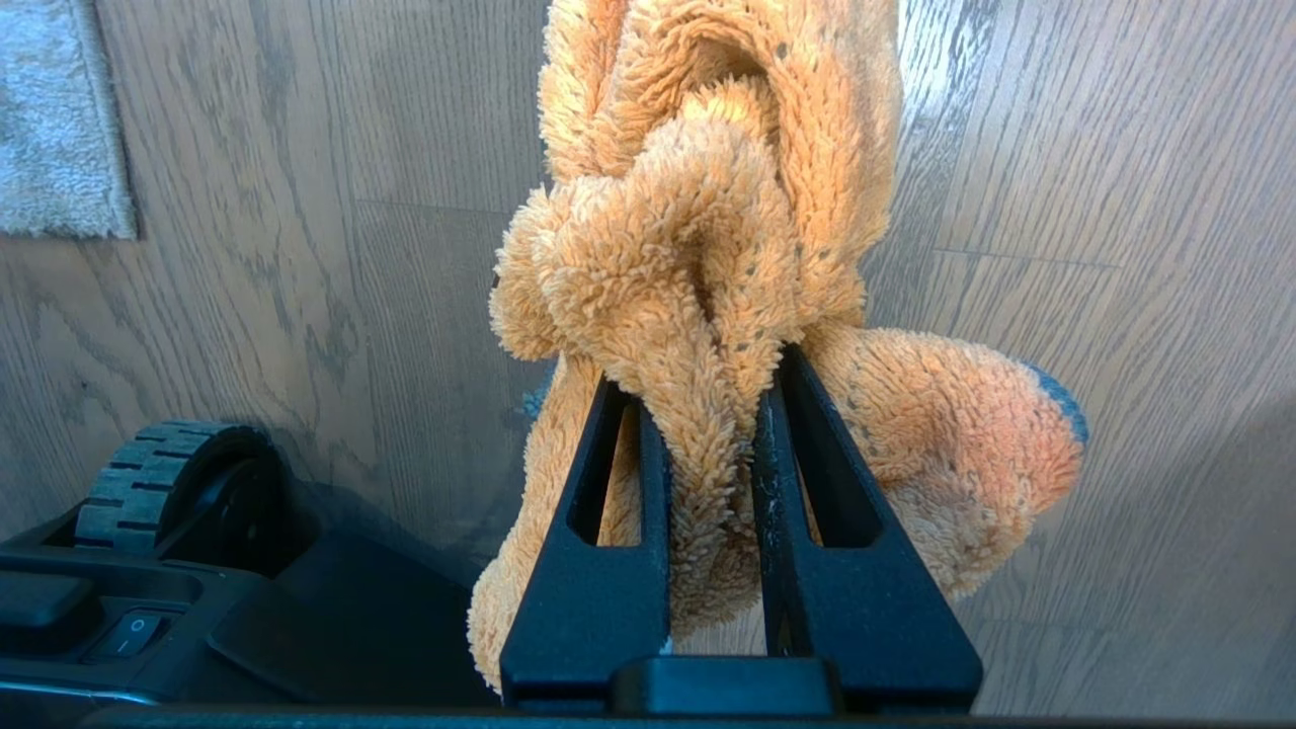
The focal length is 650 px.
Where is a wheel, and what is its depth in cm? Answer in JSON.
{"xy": [164, 469], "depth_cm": 41.0}
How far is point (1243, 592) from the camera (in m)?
0.509
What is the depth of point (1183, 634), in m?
0.530
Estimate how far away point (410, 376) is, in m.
0.485
